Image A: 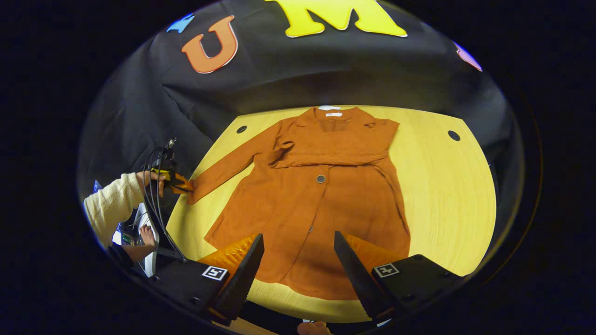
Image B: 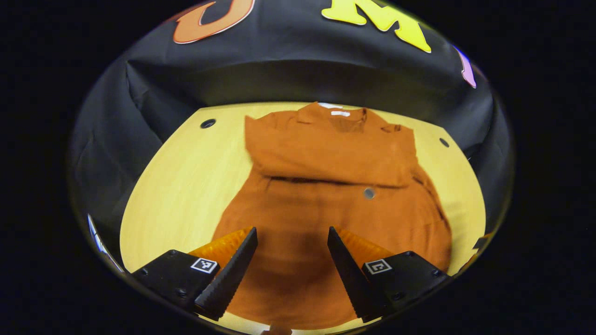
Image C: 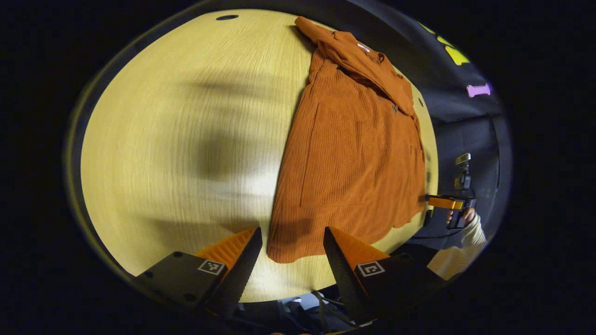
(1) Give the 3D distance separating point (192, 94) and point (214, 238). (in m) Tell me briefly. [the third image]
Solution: Straight line: 0.183 m.
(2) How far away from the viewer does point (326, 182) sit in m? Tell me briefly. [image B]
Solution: Around 0.225 m.
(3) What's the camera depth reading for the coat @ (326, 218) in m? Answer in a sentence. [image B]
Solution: Its depth is about 0.186 m.
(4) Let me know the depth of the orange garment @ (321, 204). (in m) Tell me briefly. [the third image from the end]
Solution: 0.308 m.
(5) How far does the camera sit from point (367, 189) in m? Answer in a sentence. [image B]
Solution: I'd estimate 0.212 m.
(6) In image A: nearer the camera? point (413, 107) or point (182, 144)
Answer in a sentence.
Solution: Point (413, 107) is closest.
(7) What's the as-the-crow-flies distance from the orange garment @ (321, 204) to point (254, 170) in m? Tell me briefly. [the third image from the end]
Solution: Roughly 0.229 m.
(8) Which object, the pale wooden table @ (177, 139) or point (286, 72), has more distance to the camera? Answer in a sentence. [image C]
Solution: Point (286, 72) is farther.
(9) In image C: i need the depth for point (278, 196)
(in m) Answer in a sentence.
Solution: It's 0.157 m away.
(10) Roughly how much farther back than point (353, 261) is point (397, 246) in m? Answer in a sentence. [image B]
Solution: I'd say 0.071 m.
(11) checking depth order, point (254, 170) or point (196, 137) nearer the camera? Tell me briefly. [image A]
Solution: Should be point (254, 170).
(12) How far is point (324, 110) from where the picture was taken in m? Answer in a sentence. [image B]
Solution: I'd say 0.380 m.
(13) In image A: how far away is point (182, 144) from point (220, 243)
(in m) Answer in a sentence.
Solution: That's roughly 0.742 m.
